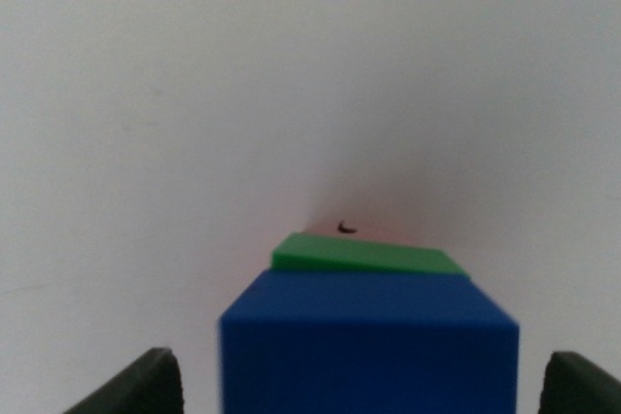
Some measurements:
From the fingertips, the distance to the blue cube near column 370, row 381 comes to 0.4 cm.
